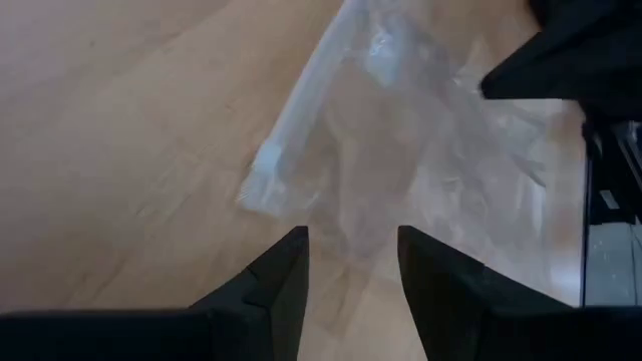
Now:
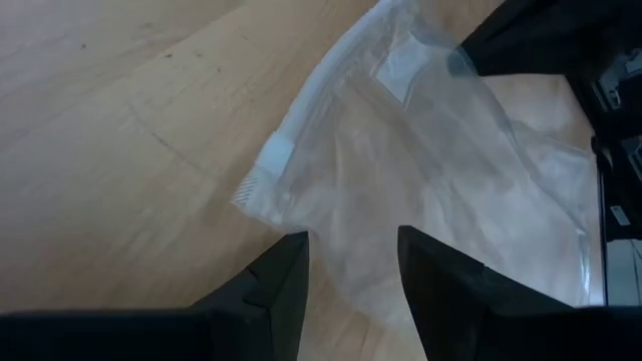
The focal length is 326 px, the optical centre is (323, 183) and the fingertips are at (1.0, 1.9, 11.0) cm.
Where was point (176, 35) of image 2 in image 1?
[171, 31]
